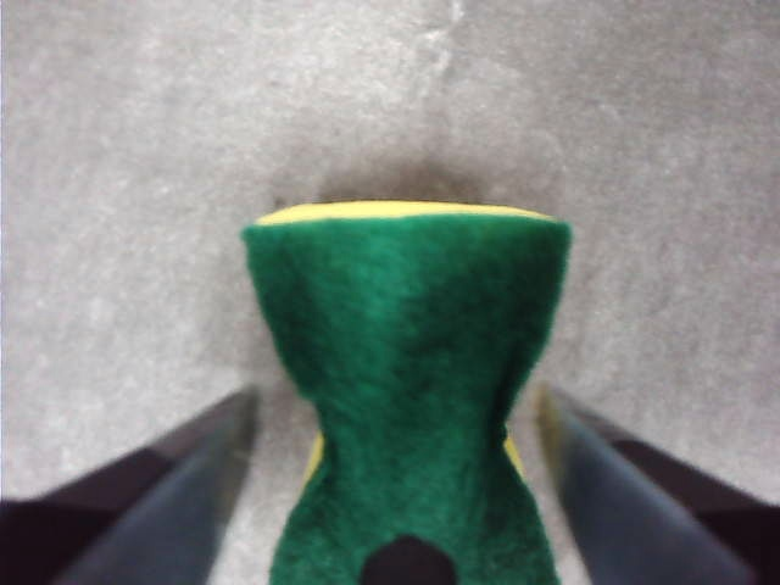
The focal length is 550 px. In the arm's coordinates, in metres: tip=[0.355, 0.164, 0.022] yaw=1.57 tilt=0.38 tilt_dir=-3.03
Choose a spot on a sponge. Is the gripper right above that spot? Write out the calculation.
Sponge: at (408, 306)
Where the gripper would land: (399, 396)
Offset right in the picture ≈ 0.002 m
Offset up in the picture ≈ 0.022 m
Picture right, in the arm's axes = (cos(yaw), sin(yaw)) = (cos(1.57), sin(1.57)) = (0.001, 1.000)
Picture up, in the arm's axes = (-sin(yaw), cos(yaw)) = (-1.000, 0.001)
Move = offset right × picture right + offset up × picture up = 0.002 × (0.001, 1.000) + 0.022 × (-1.000, 0.001) = (-0.022, 0.002) m
Target = tip + move = (0.355, 0.164) + (-0.022, 0.002) = (0.333, 0.166) m
Distance to move = √((-0.022)² + 0.002²) = 0.022 m
Lined up (within 0.02 m)? 0.022 ≥ 0.02, so no
